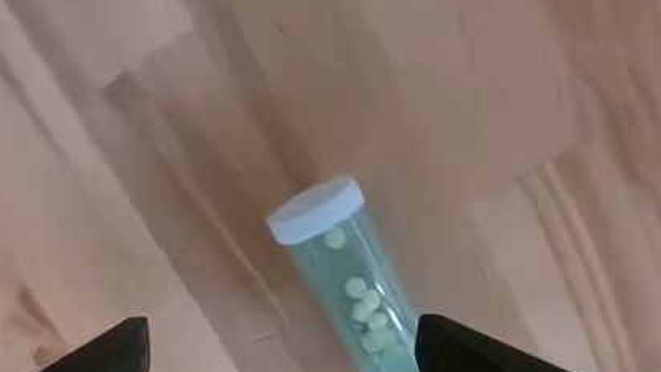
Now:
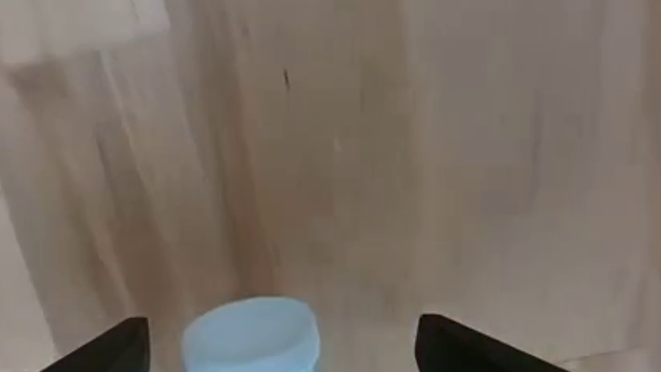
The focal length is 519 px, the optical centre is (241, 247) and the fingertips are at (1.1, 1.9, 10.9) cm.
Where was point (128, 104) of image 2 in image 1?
[182, 85]
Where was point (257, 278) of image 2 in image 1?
[305, 175]
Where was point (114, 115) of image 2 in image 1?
[174, 96]
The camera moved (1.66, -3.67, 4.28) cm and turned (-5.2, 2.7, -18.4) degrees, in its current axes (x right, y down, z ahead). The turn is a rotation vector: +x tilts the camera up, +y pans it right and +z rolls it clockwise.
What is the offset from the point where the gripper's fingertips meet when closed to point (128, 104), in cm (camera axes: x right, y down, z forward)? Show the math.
Same point in image 1: (182, 85)
Lens distortion: small
Without the rotation = (182, 85) rotated by (5.2, -2.7, 18.4) degrees = (219, 17)
Parallax in x = 219 - 128 = 91 px
Pixels from centre = 219 - 241 = -22 px
Depth = (focal length * move right - pixels from centre * move ahead) / parallax = (519 * 1.66 - (-22) * 4.28) / 91 = (861.54 - (-94.16)) / 91 = 955.7 / 91 = 10.5 cm
Right of the camera = (x - centre x) * depth / focal length = (128 - 241) * 10.5 / 519 = -2.3 cm
Down from the camera = (y - centre y) * depth / focal length = (104 - 247) * 10.5 / 519 = -2.9 cm
From the fingertips = (right, down, depth) - fingertips = (-2.3, -2.9, 10.5) - (1.1, 1.9, 10.9) = (-3.4, -4.8, -0.4) cm
If I closed now, would that point be between the fingertips? no
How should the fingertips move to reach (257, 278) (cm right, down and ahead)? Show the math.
Same point in image 1: (305, 175)
Lens distortion: small
Without the rotation = (305, 175) rotated by (5.2, -2.7, 18.4) degrees = (309, 148)
Parallax in y = 148 - 278 = -130 px
Pixels from centre = 148 - 247 = -99 px
Depth = (focal length * move down - pixels from centre * move ahead) / parallax = (519 * (-3.67) - (-99) * 4.28) / (-130) = (-1904.73 - (-423.72)) / (-130) = -1481.01 / (-130) = 11.4 cm
Right of the camera = (x - centre x) * depth / focal length = (257 - 241) * 11.4 / 519 = 0.4 cm
Down from the camera = (y - centre y) * depth / focal length = (278 - 247) * 11.4 / 519 = 0.7 cm
From the fingertips = (right, down, depth) - fingertips = (0.4, 0.7, 11.4) - (1.1, 1.9, 10.9) = (-0.7, -1.2, 0.5) cm
If I closed now, would that point be between the fingertips? maybe
